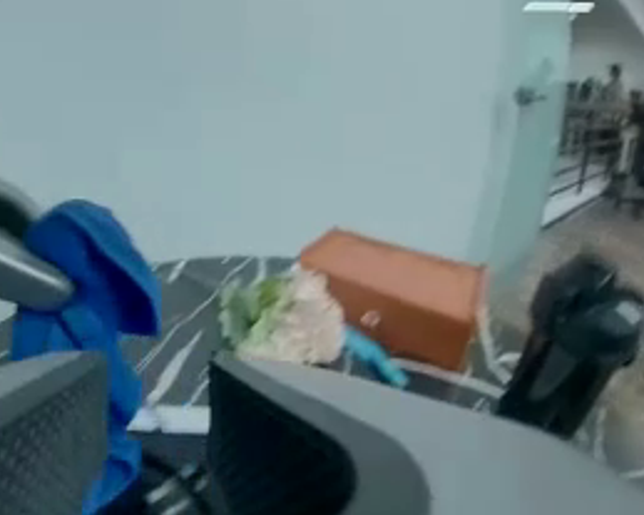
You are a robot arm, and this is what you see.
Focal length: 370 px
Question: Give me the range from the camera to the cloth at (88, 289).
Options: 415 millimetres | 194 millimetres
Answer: 194 millimetres

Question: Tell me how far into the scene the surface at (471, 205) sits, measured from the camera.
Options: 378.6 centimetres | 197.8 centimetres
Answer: 197.8 centimetres

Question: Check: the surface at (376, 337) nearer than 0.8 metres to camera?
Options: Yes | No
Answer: Yes

